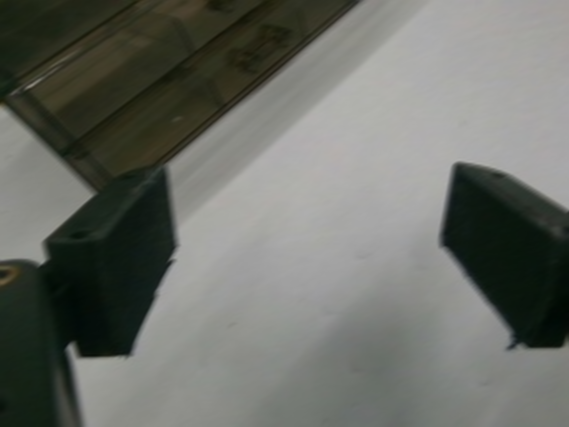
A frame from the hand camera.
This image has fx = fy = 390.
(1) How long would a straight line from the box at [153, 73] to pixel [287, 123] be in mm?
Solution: 69
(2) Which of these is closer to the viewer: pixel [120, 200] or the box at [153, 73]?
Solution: pixel [120, 200]
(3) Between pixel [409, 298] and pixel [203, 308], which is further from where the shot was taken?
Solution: pixel [203, 308]
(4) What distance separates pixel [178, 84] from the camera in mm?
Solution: 196
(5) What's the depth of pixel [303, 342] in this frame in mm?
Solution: 131
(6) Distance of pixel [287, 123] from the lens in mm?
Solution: 202
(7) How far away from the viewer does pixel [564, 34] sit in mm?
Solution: 182
